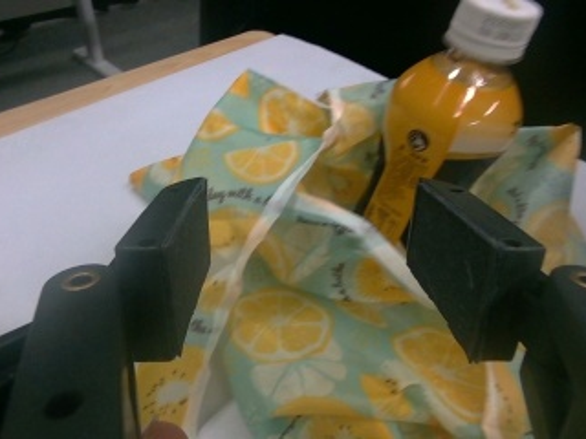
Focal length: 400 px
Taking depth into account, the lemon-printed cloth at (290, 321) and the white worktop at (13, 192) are 224 mm apart.
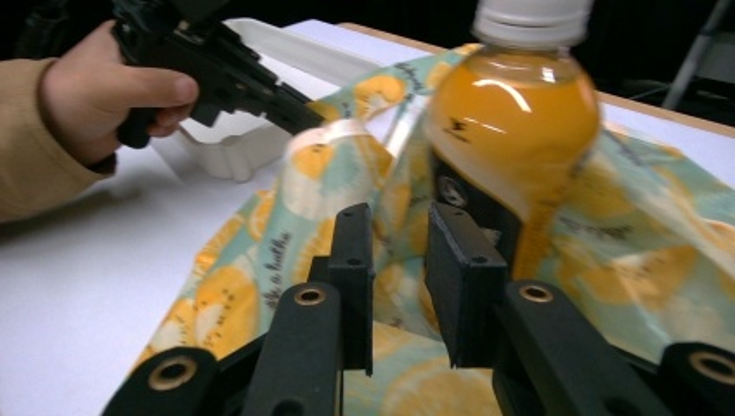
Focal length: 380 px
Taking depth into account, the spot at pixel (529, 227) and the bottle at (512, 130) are 44 mm apart.
